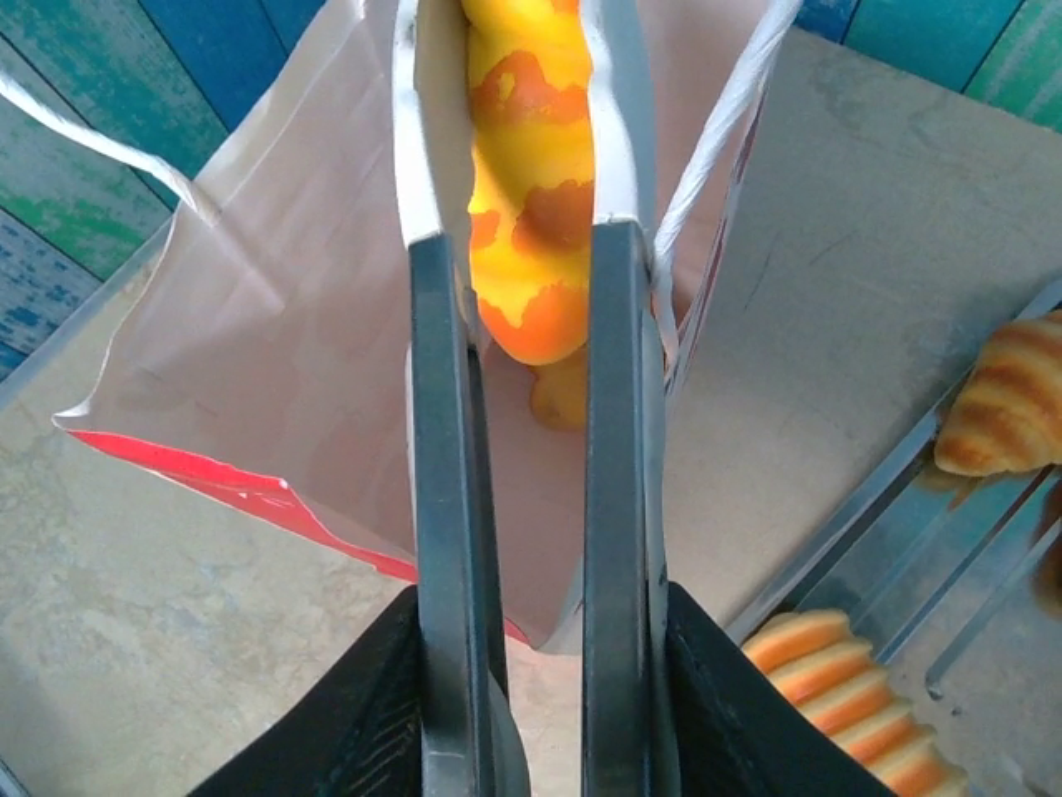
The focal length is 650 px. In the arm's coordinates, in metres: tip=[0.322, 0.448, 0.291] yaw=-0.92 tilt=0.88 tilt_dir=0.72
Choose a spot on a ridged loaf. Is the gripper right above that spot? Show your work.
Ridged loaf: at (847, 689)
Where the gripper would land: (541, 616)
Gap right in the image ~ 0.117 m
Gap up in the image ~ -0.018 m
Image right, in the arm's axes = (cos(yaw), sin(yaw)) = (cos(-0.92), sin(-0.92)) = (0.606, -0.796)
Image up, in the arm's axes = (-sin(yaw), cos(yaw)) = (0.796, 0.606)
Move = gap right * image right + gap up * image up = 0.117 * (0.606, -0.796) + (-0.018) * (0.796, 0.606) = (0.057, -0.104) m
Goal = tip + move = (0.322, 0.448) + (0.057, -0.104) = (0.379, 0.344) m
Length of the move = sqrt(0.057**2 + (-0.104)**2) = 0.119 m
Lined up (within 0.02 m)? 0.119 >= 0.02, so no
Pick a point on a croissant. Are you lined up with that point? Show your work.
Croissant: at (1004, 415)
Where the gripper would land: (541, 616)
Gap right in the image ~ 0.220 m
Gap up in the image ~ 0.110 m
Image right, in the arm's axes = (cos(yaw), sin(yaw)) = (cos(-0.92), sin(-0.92)) = (0.606, -0.796)
Image up, in the arm's axes = (-sin(yaw), cos(yaw)) = (0.796, 0.606)
Move = gap right * image right + gap up * image up = 0.220 * (0.606, -0.796) + 0.110 * (0.796, 0.606) = (0.221, -0.108) m
Goal = tip + move = (0.322, 0.448) + (0.221, -0.108) = (0.543, 0.340) m
Length of the move = sqrt(0.221**2 + (-0.108)**2) = 0.246 m
Lined up (within 0.02 m)? 0.246 >= 0.02, so no
